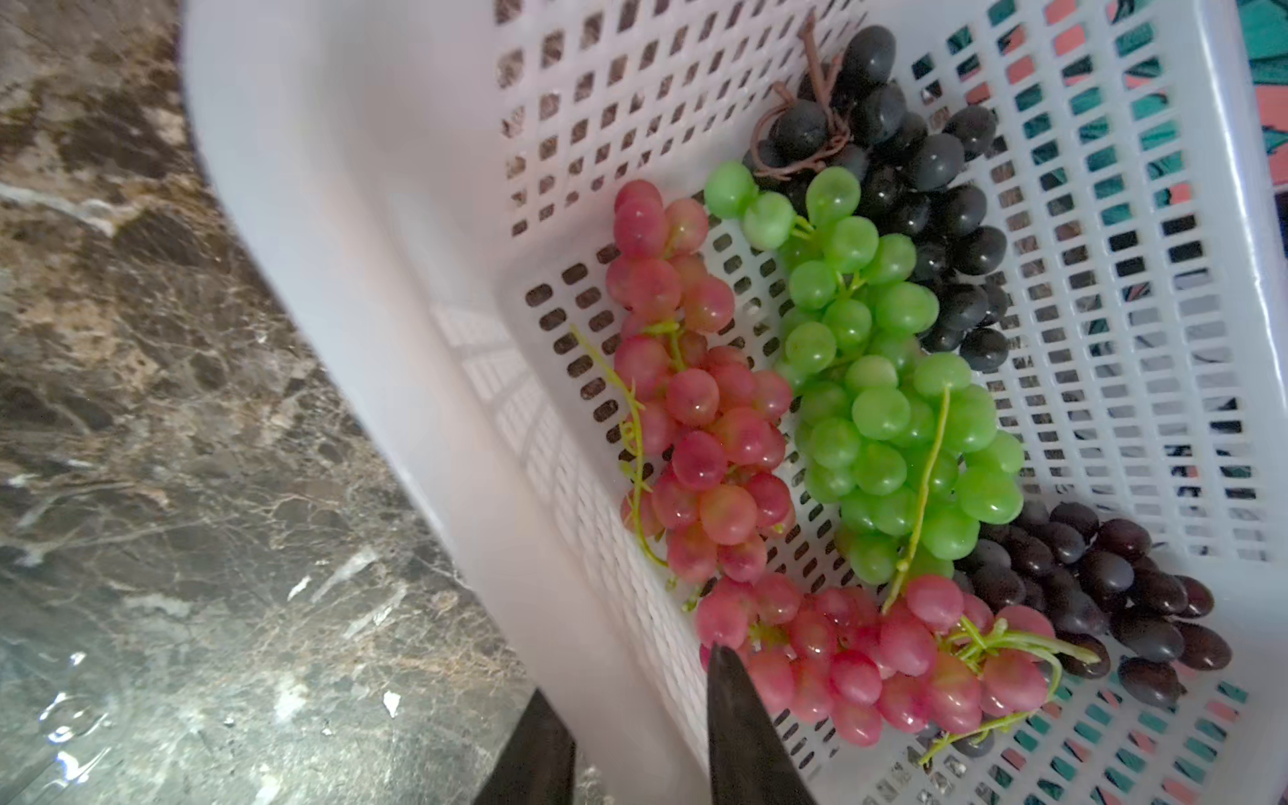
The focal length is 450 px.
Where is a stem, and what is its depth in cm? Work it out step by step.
Location: (923, 488)
Endpoints: (891, 608), (949, 401)
Size in pixels = √((949 - 891)² + (608 - 401)²) = 215 px
Physical size ≈ 6.9 cm
Depth = focal length × physical size / size in pixels = 450 × 6.9 / 215 = 14.4 cm
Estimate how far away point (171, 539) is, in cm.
13.7
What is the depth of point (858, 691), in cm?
15.0
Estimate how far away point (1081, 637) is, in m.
0.176
